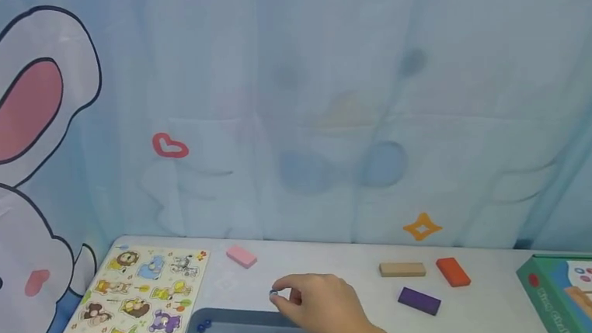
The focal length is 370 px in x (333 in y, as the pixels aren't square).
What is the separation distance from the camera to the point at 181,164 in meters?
0.680

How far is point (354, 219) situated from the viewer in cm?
75.8

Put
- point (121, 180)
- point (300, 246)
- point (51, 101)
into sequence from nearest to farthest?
point (51, 101) < point (121, 180) < point (300, 246)

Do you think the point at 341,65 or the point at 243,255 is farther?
the point at 243,255

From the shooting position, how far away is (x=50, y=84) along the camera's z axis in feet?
1.671

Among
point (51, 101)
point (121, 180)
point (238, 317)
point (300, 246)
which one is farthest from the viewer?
point (300, 246)

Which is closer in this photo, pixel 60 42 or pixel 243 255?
pixel 60 42

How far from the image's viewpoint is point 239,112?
0.619 meters

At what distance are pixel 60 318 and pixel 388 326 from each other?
22.62 inches

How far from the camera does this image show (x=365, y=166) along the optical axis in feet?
2.232

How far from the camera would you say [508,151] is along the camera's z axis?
25.25 inches

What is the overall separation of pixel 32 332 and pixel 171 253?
11.91 inches

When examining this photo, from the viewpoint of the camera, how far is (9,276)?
468 mm

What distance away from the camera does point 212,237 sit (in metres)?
0.802

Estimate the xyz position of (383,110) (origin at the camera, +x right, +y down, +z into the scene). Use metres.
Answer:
(0.126, -0.091, 0.609)

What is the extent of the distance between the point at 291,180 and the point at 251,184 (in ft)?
0.247

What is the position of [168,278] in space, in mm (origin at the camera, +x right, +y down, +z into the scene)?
(-252, 249, 690)

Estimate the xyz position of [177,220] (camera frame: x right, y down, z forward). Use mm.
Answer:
(-261, 132, 782)

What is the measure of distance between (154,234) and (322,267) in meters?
0.377

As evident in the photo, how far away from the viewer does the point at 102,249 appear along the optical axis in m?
0.746

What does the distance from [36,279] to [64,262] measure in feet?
0.207

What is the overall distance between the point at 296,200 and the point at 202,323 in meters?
0.309

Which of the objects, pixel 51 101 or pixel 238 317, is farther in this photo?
pixel 238 317
